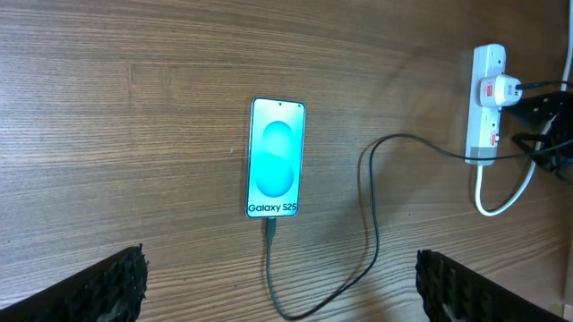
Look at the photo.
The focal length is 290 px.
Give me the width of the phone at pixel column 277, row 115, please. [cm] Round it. 7 cm
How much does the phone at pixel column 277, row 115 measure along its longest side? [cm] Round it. 14 cm
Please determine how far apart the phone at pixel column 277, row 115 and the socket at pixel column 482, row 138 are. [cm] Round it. 38 cm
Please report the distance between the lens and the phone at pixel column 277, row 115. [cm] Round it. 36 cm
